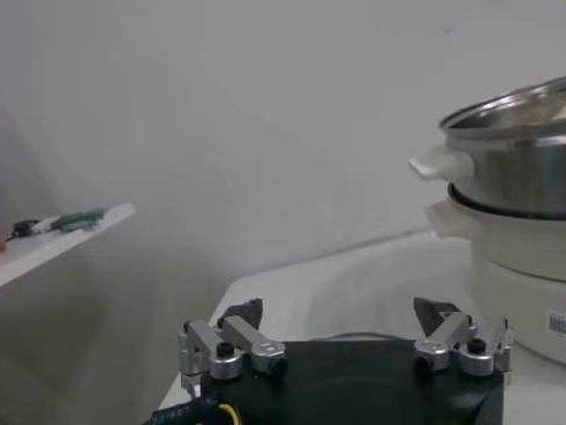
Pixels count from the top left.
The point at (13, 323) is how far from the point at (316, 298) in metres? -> 0.78 m.
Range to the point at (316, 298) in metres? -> 0.59 m.
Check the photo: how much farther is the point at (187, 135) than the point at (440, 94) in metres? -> 0.10 m.
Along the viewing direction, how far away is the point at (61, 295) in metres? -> 0.89 m.
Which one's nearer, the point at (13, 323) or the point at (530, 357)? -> The point at (530, 357).
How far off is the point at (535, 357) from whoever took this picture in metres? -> 0.33 m.
